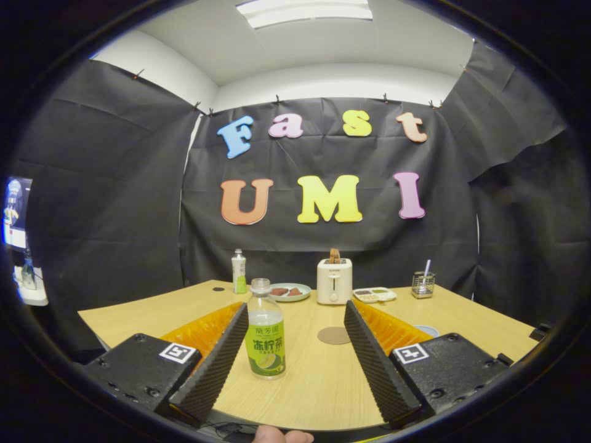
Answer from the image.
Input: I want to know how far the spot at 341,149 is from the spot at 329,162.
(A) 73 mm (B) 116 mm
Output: B
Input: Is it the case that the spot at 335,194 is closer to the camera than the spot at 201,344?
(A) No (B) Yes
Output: A
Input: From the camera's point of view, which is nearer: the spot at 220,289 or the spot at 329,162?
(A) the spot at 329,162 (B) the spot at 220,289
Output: B
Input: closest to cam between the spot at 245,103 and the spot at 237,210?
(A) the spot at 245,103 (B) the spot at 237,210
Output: B
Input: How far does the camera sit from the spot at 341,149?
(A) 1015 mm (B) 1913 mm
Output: A
